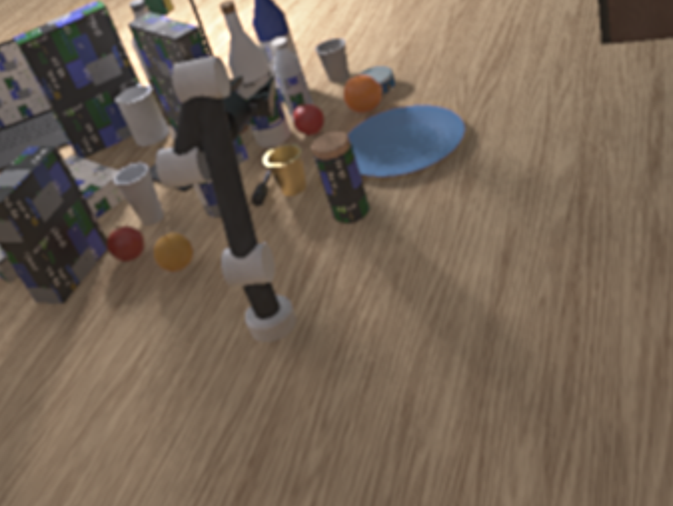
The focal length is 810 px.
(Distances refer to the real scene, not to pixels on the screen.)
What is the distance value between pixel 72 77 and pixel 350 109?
614 millimetres

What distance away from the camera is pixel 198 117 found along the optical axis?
108.6 centimetres

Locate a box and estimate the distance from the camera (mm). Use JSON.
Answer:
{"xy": [82, 75], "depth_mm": 1768}

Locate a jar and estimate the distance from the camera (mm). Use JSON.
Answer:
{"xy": [340, 177], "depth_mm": 1330}

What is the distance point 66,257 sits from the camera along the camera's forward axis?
4.709 feet

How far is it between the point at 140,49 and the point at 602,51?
0.93 metres

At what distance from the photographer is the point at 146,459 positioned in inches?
43.50

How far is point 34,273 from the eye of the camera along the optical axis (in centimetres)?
139.7

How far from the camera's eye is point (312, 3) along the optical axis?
224.6cm

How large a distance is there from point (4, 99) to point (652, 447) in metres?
1.76

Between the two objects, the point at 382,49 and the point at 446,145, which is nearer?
the point at 446,145

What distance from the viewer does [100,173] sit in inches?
65.56

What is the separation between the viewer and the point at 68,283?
4.728 ft

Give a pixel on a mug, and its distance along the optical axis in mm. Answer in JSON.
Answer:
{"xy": [142, 115], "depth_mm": 1783}

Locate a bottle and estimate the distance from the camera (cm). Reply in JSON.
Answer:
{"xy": [290, 77], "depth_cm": 166.2}

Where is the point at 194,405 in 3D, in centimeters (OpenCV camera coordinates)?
(-20.0, 21.4, 115.9)

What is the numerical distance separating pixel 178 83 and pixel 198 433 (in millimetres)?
471

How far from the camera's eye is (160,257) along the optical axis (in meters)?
1.38

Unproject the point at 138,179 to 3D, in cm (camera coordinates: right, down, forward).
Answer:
(-36.3, -13.6, 149.3)
